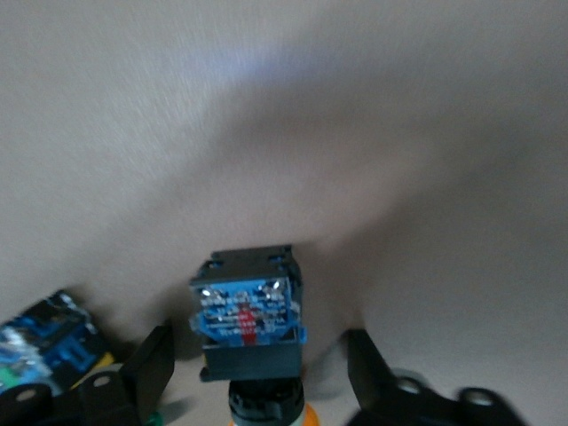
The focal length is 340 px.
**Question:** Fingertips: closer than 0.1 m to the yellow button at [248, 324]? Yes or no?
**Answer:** yes

